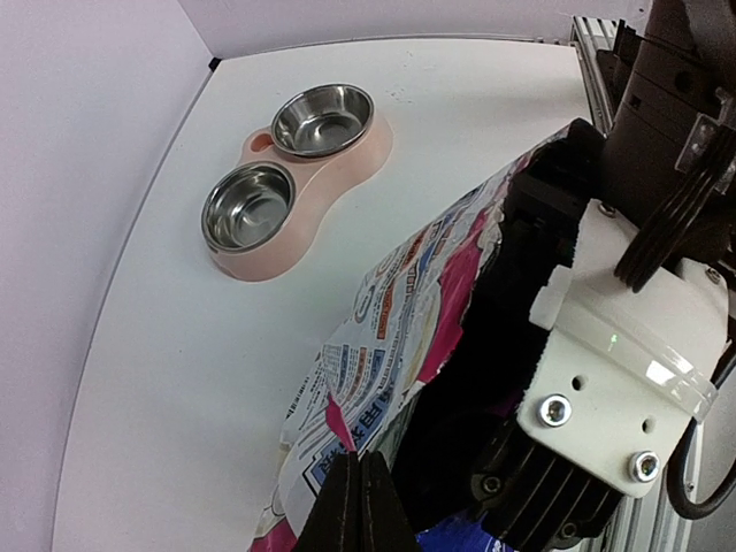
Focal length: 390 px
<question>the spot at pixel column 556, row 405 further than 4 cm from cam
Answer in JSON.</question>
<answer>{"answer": true}</answer>
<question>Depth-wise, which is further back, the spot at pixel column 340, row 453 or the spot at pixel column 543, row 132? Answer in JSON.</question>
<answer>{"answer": "spot at pixel column 543, row 132"}</answer>
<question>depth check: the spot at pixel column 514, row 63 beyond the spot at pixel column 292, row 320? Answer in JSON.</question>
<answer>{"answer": true}</answer>
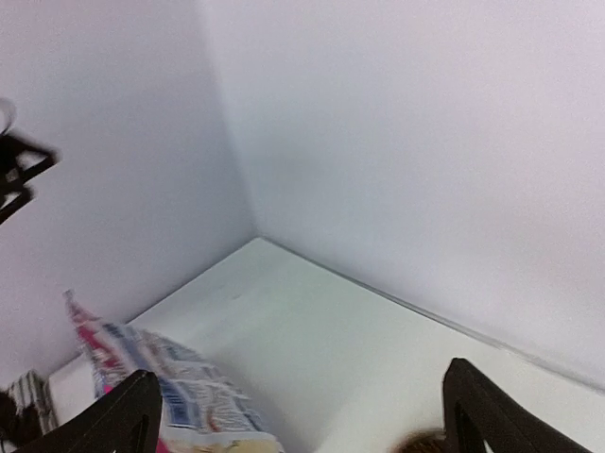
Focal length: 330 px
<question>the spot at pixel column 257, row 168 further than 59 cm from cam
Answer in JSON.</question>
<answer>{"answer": true}</answer>
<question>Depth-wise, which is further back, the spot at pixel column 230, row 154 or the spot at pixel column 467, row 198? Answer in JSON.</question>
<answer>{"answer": "spot at pixel column 230, row 154"}</answer>
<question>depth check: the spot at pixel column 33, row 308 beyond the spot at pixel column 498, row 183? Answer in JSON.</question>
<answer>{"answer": true}</answer>
